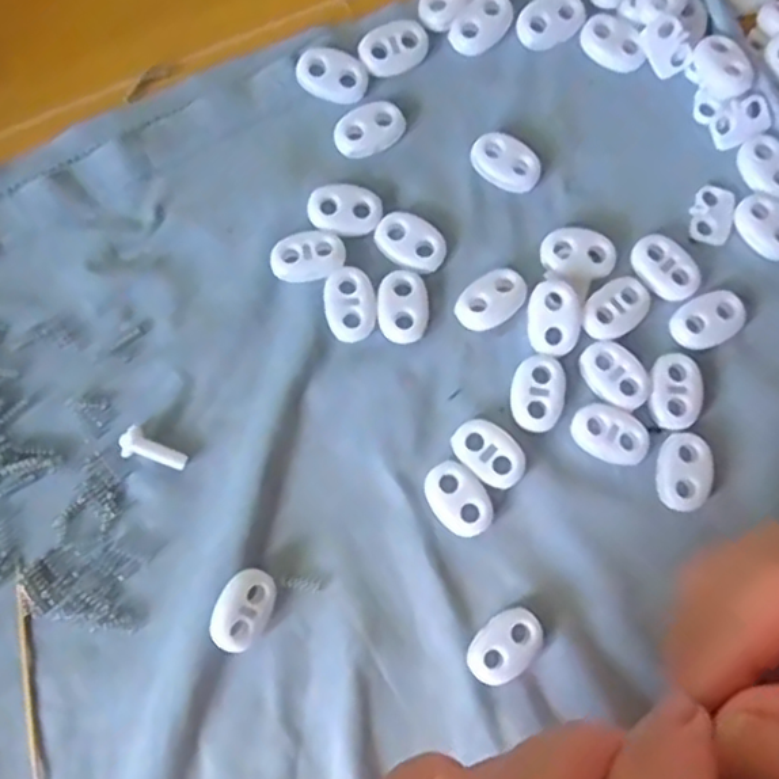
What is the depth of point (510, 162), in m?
0.247
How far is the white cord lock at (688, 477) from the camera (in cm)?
23.0
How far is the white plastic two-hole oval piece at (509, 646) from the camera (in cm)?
22.1
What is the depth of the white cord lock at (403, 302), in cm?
23.9
